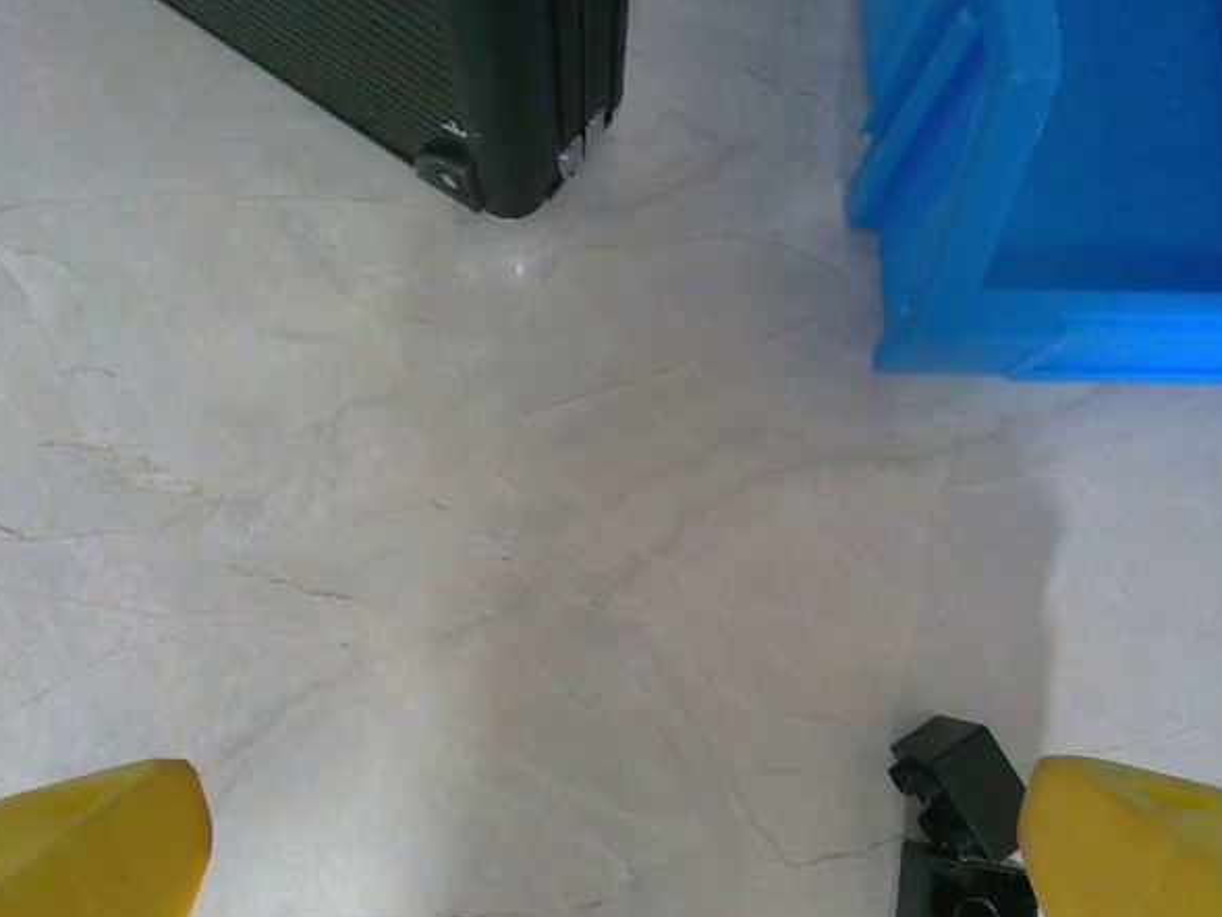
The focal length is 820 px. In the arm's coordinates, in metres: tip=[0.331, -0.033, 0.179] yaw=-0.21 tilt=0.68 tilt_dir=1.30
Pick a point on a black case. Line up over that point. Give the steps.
Black case: at (490, 90)
Spot straight below the gripper: (587, 728)
Offset right in the image ≈ -0.024 m
Offset up in the image ≈ 0.153 m
Image right, in the arm's axes = (cos(yaw), sin(yaw)) = (cos(-0.21), sin(-0.21)) = (0.978, -0.208)
Image up, in the arm's axes = (-sin(yaw), cos(yaw)) = (0.208, 0.978)
Move = offset right * image right + offset up * image up = -0.024 * (0.978, -0.208) + 0.153 * (0.208, 0.978) = (0.008, 0.155) m
Target = tip + move = (0.331, -0.033) + (0.008, 0.155) = (0.339, 0.122) m
Length of the move = sqrt(0.008^2 + 0.155^2) = 0.155 m
Lined up already (within 0.02 m)? 0.155 >= 0.02, so no
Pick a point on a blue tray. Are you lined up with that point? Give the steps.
Blue tray: at (1067, 183)
Spot straight below the gripper: (587, 728)
Offset right in the image ≈ 0.169 m
Offset up in the image ≈ 0.182 m
Image right, in the arm's axes = (cos(yaw), sin(yaw)) = (cos(-0.21), sin(-0.21)) = (0.978, -0.208)
Image up, in the arm's axes = (-sin(yaw), cos(yaw)) = (0.208, 0.978)
Move = offset right * image right + offset up * image up = 0.169 * (0.978, -0.208) + 0.182 * (0.208, 0.978) = (0.203, 0.143) m
Target = tip + move = (0.331, -0.033) + (0.203, 0.143) = (0.534, 0.110) m
Length of the move = sqrt(0.203^2 + 0.143^2) = 0.248 m
Lined up (within 0.02 m)? 0.248 >= 0.02, so no
